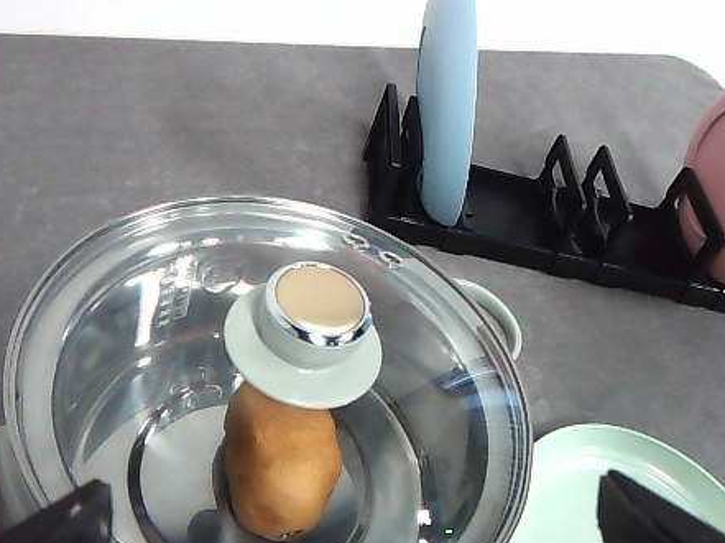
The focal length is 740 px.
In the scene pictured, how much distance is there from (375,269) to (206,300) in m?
0.10

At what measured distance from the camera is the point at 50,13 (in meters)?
0.72

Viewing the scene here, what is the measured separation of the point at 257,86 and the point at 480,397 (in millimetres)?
489

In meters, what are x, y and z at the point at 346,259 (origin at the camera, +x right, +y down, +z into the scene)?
(-0.009, -0.007, 0.421)

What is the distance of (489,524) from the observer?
0.34 metres

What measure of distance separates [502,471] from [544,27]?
0.76 m

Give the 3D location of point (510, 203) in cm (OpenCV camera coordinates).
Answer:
(14.6, -6.7, 74.2)

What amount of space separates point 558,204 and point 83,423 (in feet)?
1.63

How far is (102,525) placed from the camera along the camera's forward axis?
0.12 m

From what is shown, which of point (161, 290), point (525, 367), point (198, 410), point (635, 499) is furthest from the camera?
point (525, 367)

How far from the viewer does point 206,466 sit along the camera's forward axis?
1.378 feet

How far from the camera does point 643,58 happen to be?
3.633 ft

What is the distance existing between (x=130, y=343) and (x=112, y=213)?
0.22 metres

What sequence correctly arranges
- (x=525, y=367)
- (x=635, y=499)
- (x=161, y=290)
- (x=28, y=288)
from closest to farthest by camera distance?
(x=635, y=499), (x=161, y=290), (x=28, y=288), (x=525, y=367)

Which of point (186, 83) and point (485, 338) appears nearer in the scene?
point (485, 338)

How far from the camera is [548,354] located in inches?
24.35

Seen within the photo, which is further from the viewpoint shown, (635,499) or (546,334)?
(546,334)

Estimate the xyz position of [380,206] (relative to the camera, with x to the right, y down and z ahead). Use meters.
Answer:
(0.016, -0.056, 0.652)

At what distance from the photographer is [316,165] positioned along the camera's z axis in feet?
2.33

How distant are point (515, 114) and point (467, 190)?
19.1cm

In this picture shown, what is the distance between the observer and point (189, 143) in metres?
0.68

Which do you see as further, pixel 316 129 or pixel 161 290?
pixel 316 129

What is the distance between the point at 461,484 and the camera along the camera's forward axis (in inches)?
15.36
